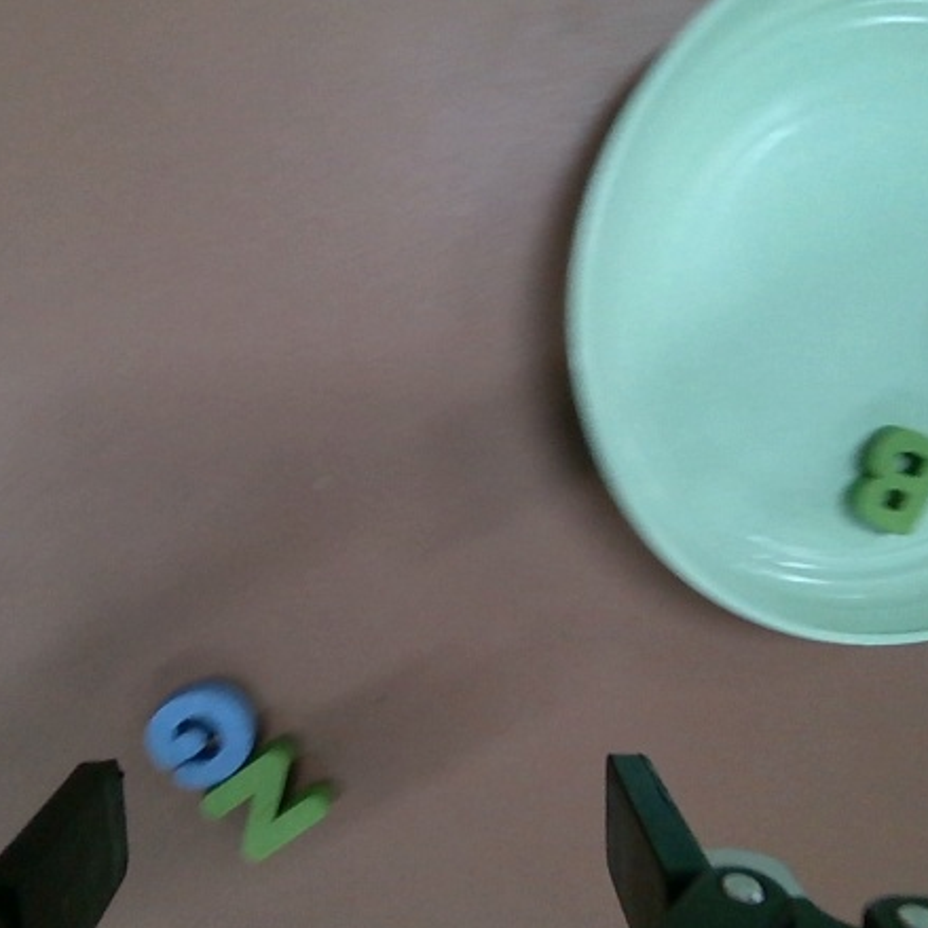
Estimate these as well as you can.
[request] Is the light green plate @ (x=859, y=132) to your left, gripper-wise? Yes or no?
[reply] no
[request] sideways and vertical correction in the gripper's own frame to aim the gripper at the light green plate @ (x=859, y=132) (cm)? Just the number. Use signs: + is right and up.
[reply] (13.8, 14.9)
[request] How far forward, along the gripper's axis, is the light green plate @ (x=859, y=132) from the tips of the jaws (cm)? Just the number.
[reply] 8.6
